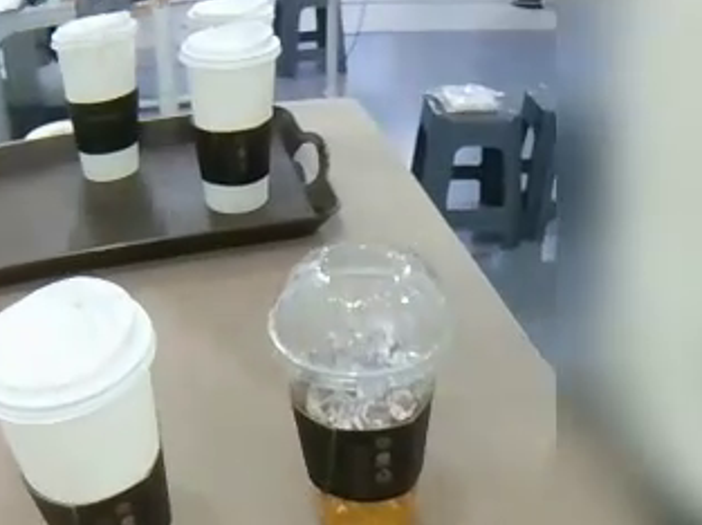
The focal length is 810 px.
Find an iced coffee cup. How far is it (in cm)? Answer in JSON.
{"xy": [362, 312], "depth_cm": 37.1}
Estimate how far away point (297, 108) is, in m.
0.98
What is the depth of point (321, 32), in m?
3.59
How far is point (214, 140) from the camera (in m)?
0.70
